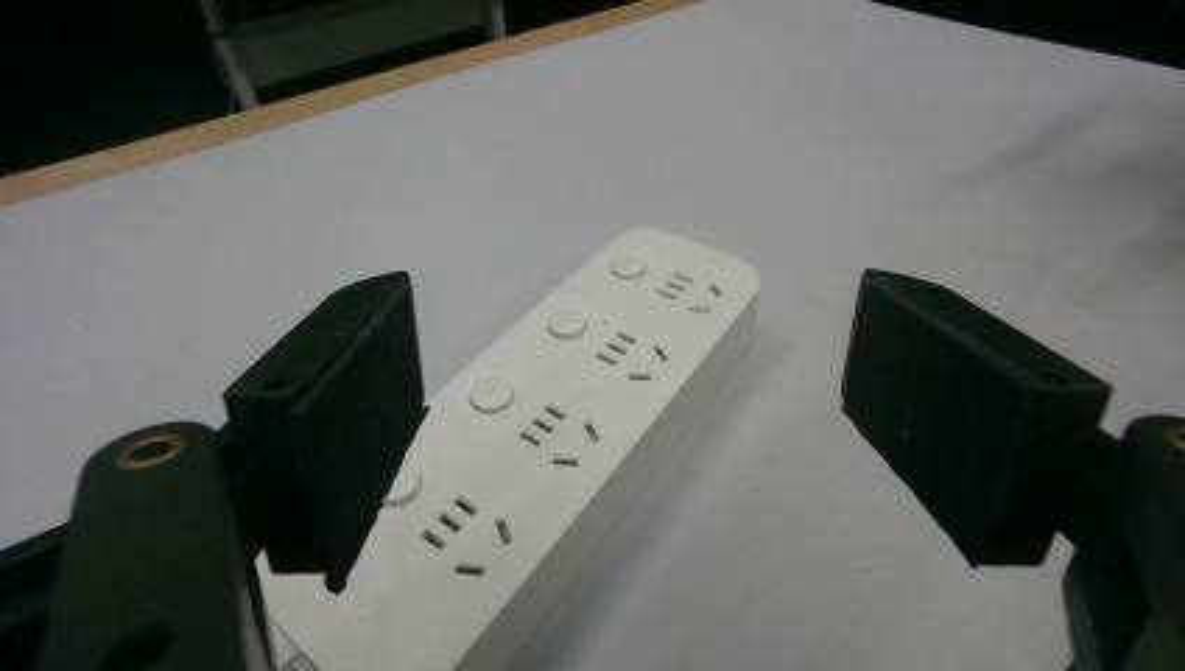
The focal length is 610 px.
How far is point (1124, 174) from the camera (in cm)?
35.2
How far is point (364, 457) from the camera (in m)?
0.09
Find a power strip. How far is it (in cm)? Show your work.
Location: (557, 420)
Opposite edges: (449, 383), (602, 535)
Span in the image = √((602 − 449)² + (535 − 383)²) = 216 px
True span ≈ 7.4 cm
Distance = focal length × true span ÷ span in the image = 610 × 7.4 ÷ 216 = 20.9 cm
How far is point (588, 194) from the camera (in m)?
0.36
